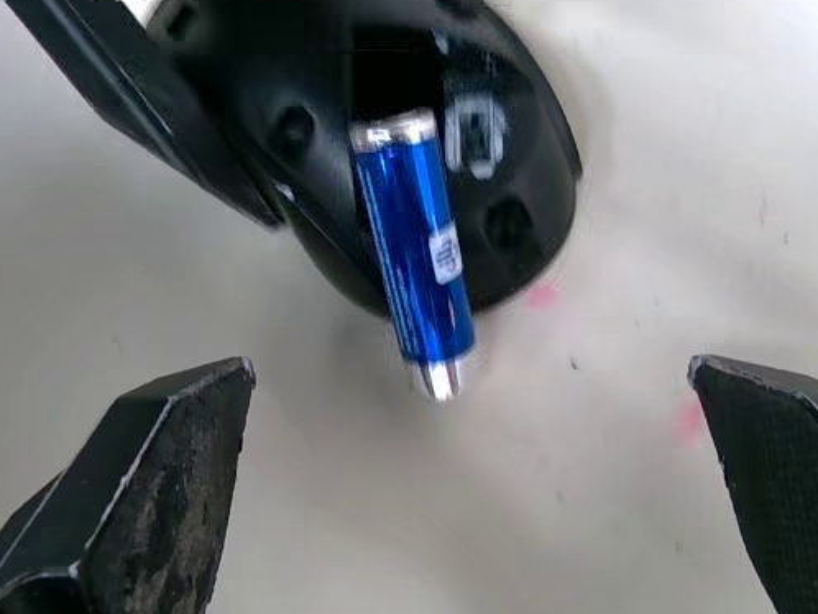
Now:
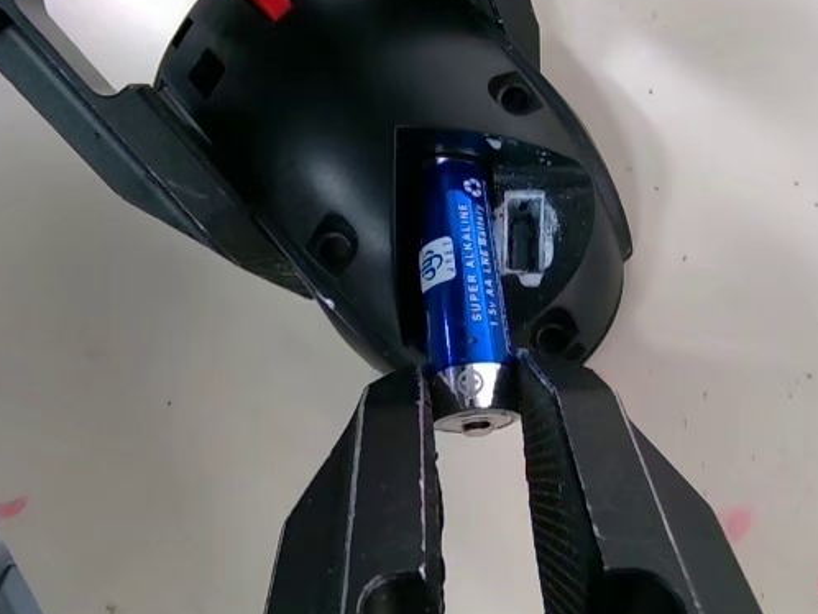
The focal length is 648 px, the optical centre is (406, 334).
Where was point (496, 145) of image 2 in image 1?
[444, 47]
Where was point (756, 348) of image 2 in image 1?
[709, 256]
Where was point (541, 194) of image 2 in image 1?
[489, 99]
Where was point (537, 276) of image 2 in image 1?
[489, 170]
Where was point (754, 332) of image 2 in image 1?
[705, 242]
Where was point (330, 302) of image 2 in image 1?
[285, 202]
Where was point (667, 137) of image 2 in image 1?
[604, 86]
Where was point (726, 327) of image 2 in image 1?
[678, 240]
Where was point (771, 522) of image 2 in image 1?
hidden
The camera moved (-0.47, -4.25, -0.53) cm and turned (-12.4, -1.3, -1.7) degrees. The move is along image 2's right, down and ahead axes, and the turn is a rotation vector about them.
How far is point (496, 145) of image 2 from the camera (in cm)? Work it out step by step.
Match in image 1: (444, 47)
Lens distortion: small
Corrected for the turn = (444, 47) rotated by (12.4, 1.3, 1.7) degrees = (477, -141)
Disparity in y = -141 - 145 = -286 px
Pixels from centre = -141 - 334 = -475 px
Depth = (focal length * move down - pixels from centre * move ahead) / disparity = (648 * (-4.25) - (-475) * (-0.53)) / (-286) = (-2754 - 251.75) / (-286) = -3005.75 / (-286) = 10.5 cm
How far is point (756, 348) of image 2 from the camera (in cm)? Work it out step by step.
Match in image 1: (709, 256)
Lens distortion: small
Corrected for the turn = (709, 256) rotated by (12.4, 1.3, 1.7) degrees = (748, 116)
Disparity in y = 116 - 348 = -232 px
Pixels from centre = 116 - 334 = -218 px
Depth = (focal length * move down - pixels from centre * move ahead) / disparity = (648 * (-4.25) - (-218) * (-0.53)) / (-232) = (-2754 - 115.54) / (-232) = -2869.54 / (-232) = 12.4 cm
